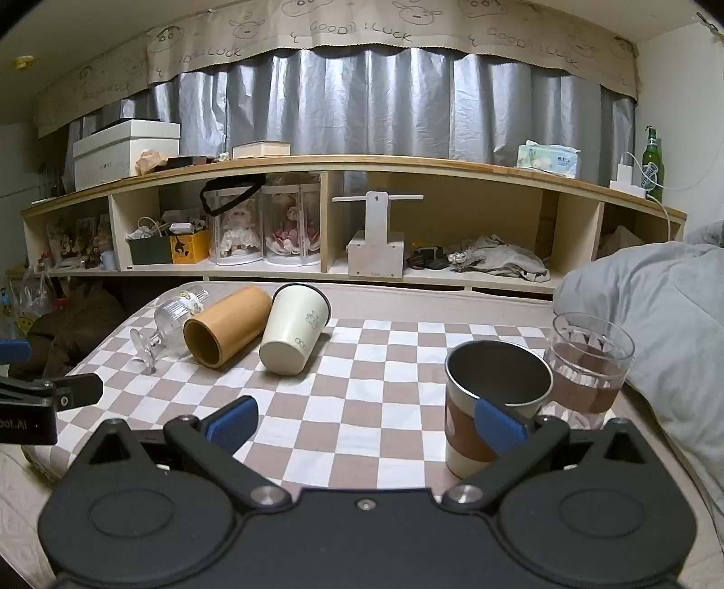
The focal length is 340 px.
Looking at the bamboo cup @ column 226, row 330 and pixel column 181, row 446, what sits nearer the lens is pixel column 181, row 446.
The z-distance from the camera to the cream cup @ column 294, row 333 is 15 inches.
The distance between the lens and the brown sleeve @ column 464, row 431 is 9 inches.
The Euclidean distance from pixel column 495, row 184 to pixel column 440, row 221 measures 8 inches.
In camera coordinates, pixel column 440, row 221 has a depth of 38 inches.
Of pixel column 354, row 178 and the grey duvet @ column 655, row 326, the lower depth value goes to the grey duvet @ column 655, row 326.
